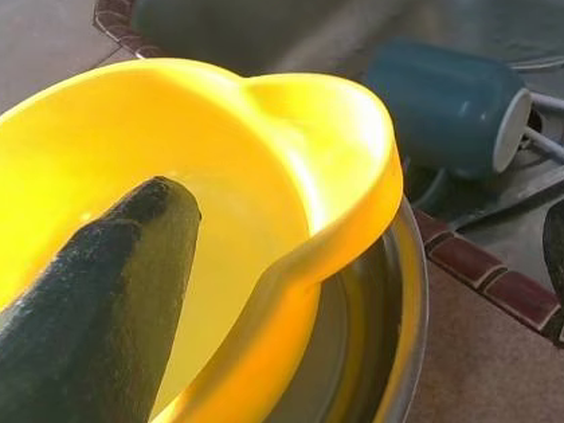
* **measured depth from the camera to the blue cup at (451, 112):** 0.313 m
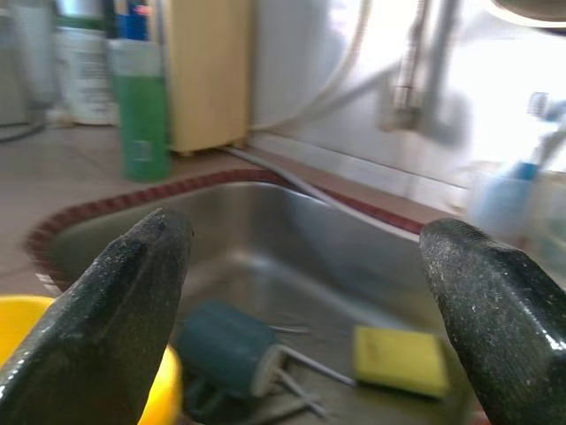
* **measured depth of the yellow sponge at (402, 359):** 0.387 m
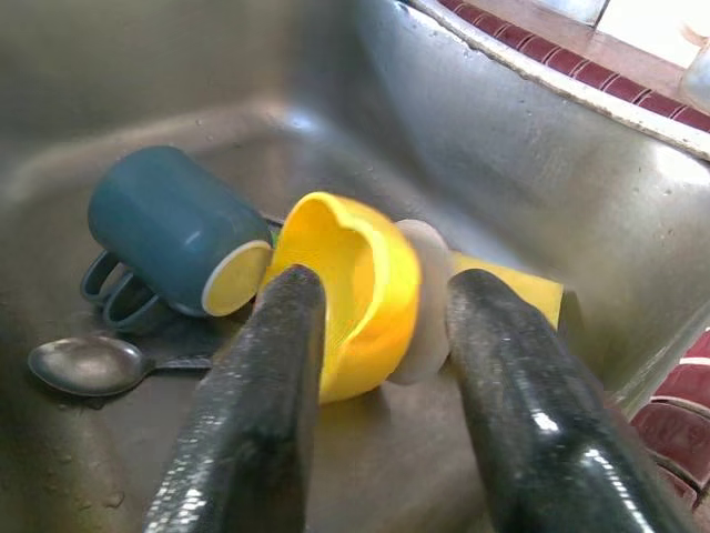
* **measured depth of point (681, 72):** 0.262 m
